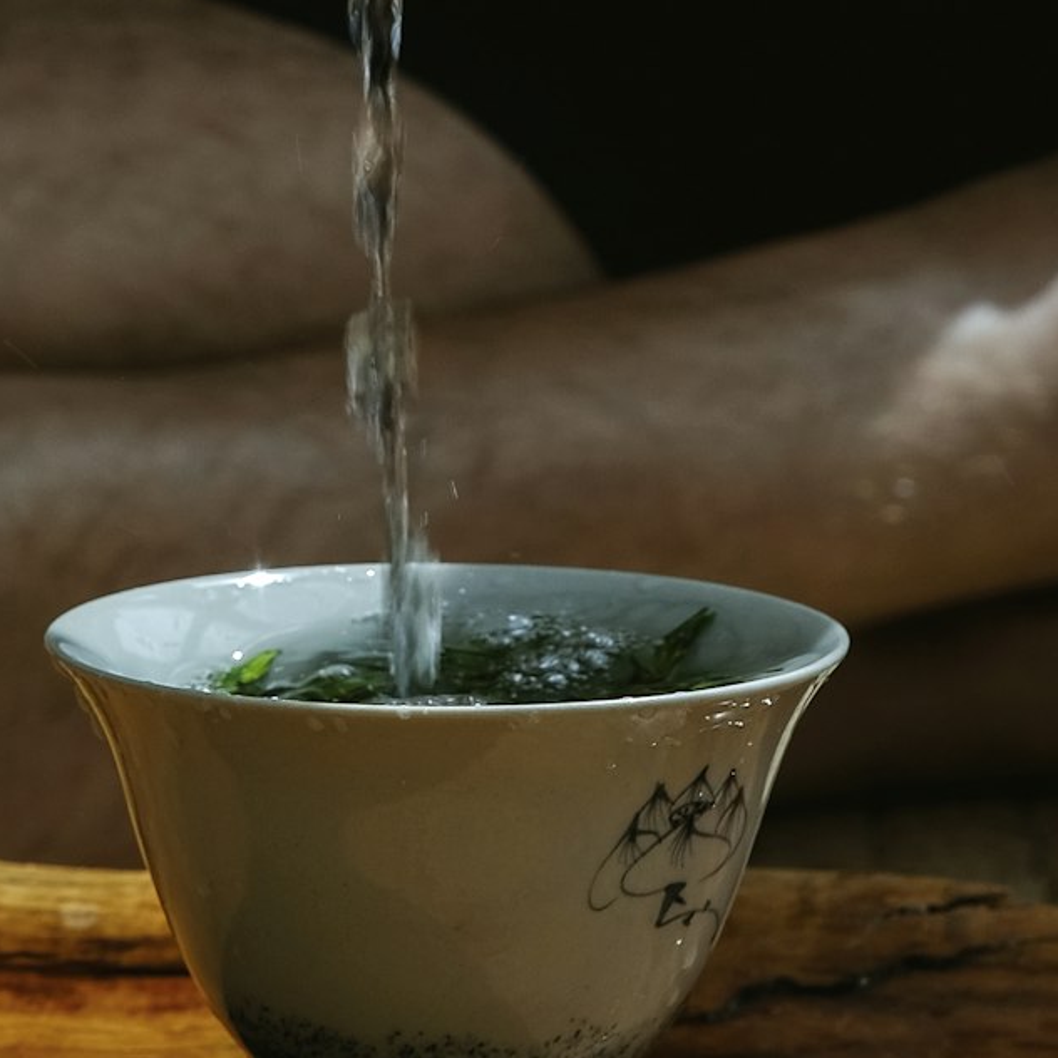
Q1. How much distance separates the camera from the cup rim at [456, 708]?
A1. 57.4 cm

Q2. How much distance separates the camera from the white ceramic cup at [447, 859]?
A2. 58.0 cm

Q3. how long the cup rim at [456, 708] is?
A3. 8.3 cm

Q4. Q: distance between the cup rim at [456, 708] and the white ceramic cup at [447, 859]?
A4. 1.8 cm

